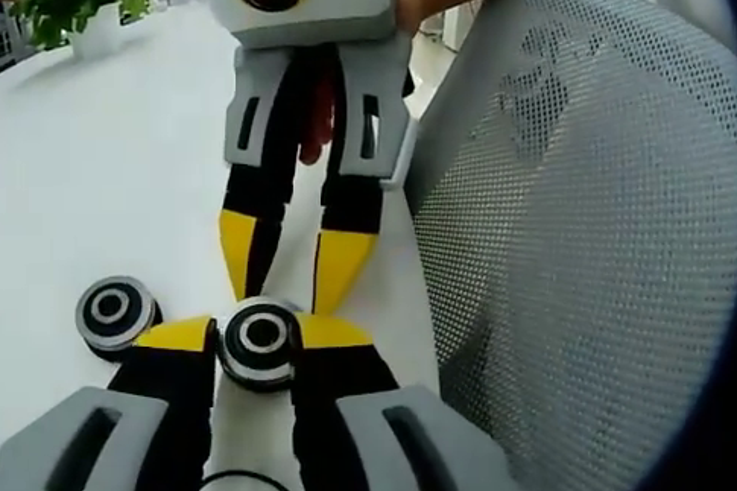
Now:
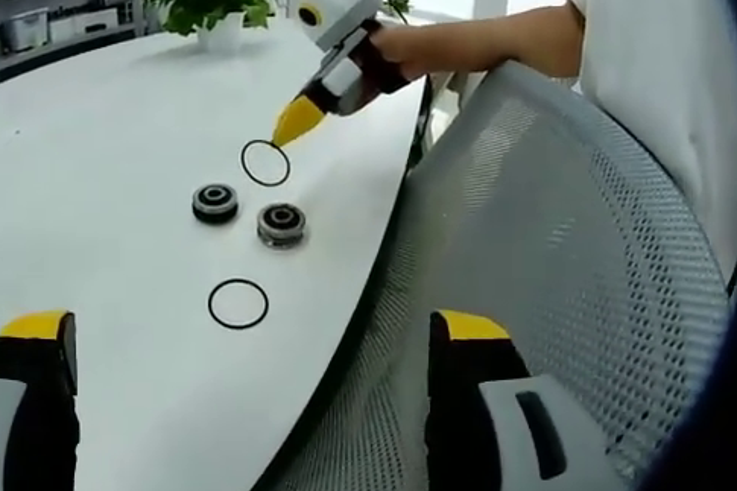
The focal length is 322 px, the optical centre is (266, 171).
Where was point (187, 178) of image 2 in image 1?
[66, 267]
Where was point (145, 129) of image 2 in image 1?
[6, 188]
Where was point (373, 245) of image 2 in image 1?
[420, 307]
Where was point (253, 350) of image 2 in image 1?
out of view
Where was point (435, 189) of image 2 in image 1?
[469, 176]
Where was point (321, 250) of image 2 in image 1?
hidden
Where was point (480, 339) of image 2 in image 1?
on the gripper
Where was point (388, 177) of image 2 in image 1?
hidden
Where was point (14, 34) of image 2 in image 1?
out of view
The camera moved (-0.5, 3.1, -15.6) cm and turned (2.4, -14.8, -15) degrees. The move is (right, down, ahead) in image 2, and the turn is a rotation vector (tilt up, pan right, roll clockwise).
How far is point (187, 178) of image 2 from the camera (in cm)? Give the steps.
Same point in image 1: (66, 267)
Lens distortion: too large to triangulate
Depth by eye: about 35.3 cm
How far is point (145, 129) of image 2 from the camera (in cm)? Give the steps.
Same point in image 1: (6, 188)
Lens distortion: too large to triangulate
Depth by eye: about 45.9 cm
